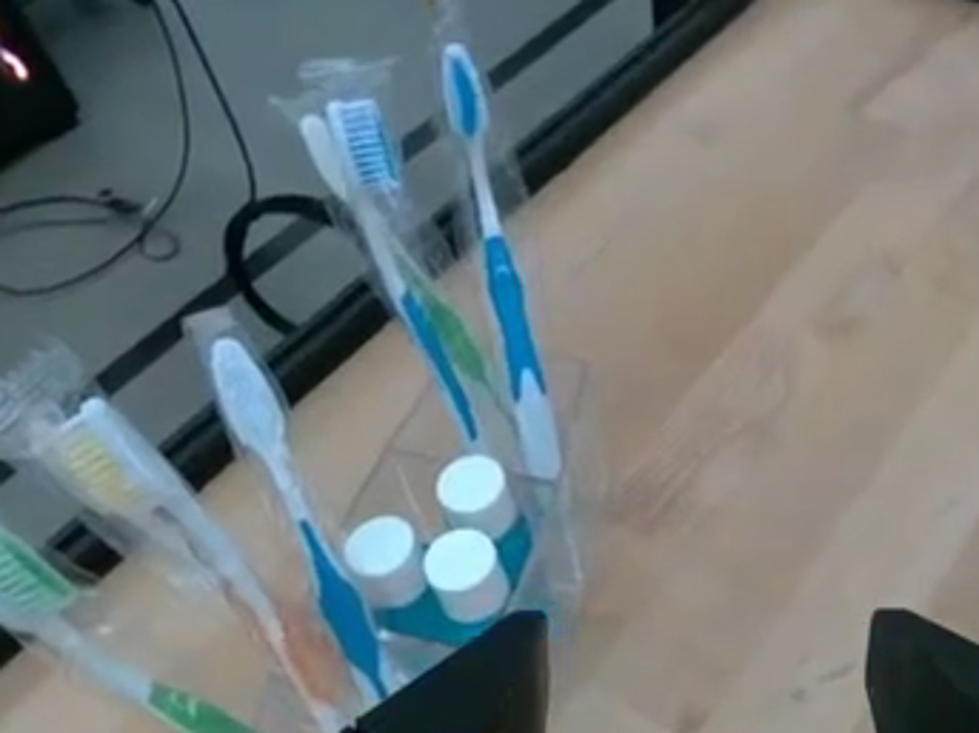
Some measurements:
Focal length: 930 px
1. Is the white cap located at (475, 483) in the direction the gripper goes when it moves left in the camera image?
yes
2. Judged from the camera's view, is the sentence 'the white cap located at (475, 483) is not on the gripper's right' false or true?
true
